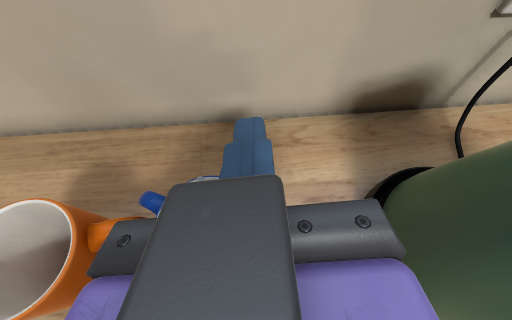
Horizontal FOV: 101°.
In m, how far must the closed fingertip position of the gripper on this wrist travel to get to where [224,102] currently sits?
0.131

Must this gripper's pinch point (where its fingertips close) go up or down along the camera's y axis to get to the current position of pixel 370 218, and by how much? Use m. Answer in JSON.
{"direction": "down", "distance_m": 0.037}

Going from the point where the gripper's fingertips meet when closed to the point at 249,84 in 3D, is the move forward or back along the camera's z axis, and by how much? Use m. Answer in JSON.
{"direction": "forward", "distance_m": 0.090}

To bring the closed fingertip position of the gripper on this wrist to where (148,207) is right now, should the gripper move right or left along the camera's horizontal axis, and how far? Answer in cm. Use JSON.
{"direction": "left", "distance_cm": 8.1}

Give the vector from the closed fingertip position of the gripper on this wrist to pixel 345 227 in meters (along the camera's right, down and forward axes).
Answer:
(0.030, 0.040, -0.092)

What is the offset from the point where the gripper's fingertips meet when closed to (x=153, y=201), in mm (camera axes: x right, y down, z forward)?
(-77, 52, 10)

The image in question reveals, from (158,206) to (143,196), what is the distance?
0.72 inches

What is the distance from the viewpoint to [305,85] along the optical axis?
0.256m

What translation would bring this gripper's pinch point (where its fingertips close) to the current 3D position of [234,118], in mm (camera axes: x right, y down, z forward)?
(-27, -40, 145)

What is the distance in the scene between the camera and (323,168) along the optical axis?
0.274 meters

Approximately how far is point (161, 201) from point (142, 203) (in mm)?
16

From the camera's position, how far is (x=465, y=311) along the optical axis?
14.0 cm

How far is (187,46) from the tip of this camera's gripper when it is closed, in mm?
113

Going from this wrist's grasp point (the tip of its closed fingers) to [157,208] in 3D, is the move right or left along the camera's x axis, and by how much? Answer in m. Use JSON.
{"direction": "left", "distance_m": 0.073}

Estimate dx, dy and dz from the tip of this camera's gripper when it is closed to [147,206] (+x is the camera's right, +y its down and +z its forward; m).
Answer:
(-0.082, 0.056, 0.010)

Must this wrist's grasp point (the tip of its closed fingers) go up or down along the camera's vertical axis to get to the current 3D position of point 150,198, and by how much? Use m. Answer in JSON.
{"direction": "down", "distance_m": 0.050}

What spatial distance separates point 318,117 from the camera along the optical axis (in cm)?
30.8

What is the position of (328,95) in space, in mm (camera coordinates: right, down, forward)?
(94, -83, 275)

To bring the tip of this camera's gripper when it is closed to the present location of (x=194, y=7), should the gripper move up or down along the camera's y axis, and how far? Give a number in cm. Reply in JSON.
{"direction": "up", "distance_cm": 10.1}
